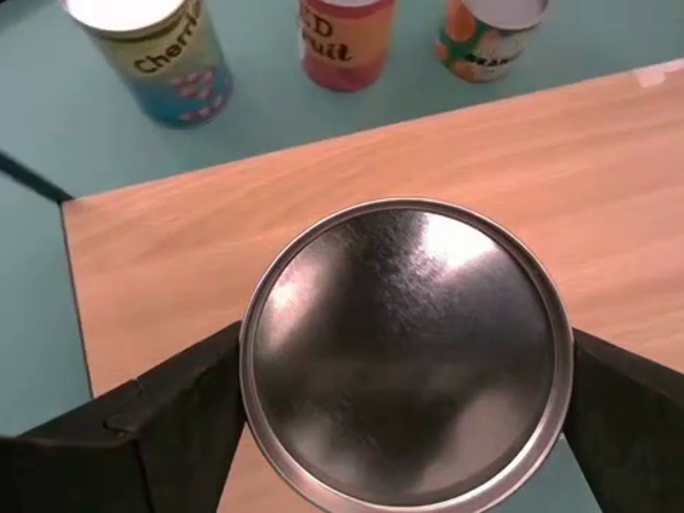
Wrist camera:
1. Distance the end effector must still advance to draw level with the board @ [639, 214], in cm?
16.9 cm more.
2. How far left/right must the TCP travel to sit in line with the board @ [639, 214], in cm?
15.6 cm to the right, roughly.
